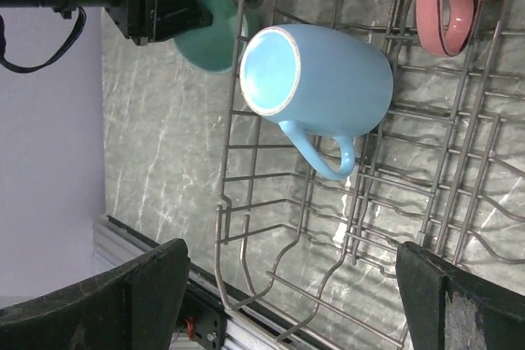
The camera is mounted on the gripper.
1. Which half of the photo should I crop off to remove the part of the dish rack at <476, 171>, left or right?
right
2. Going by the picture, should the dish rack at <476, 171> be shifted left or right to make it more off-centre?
right
